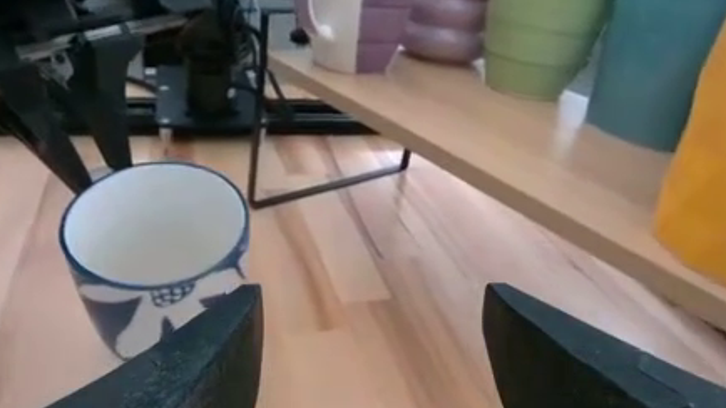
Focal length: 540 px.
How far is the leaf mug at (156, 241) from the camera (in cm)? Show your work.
True size ≈ 9.1 cm
Edge pixels: (78, 294), (238, 188)
Apparent size = sqrt((238 - 78)^2 + (294 - 188)^2) = 192 px
Distance = focal length * true size / apparent size = 540 * 9.1 / 192 = 25.6 cm
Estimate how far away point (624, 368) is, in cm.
6.9
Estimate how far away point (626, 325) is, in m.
0.424
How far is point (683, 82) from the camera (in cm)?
31.8
